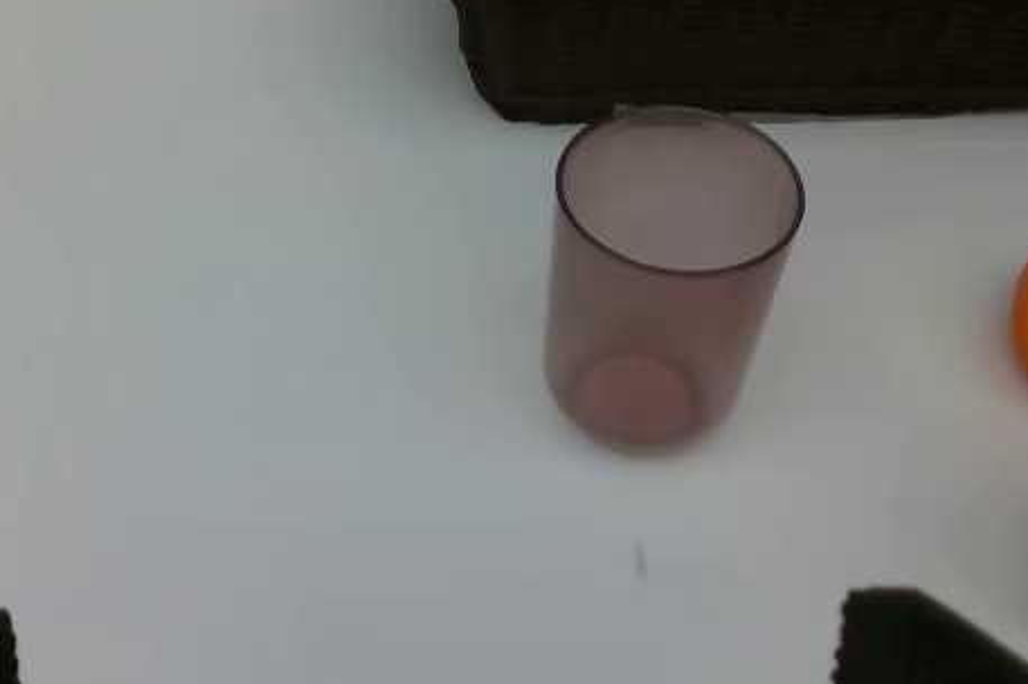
- distance between the dark basket located at x=738, y=30 and the pink cup located at x=671, y=277: 7 in
- the pink cup located at x=671, y=277 or the dark basket located at x=738, y=30 farther away: the dark basket
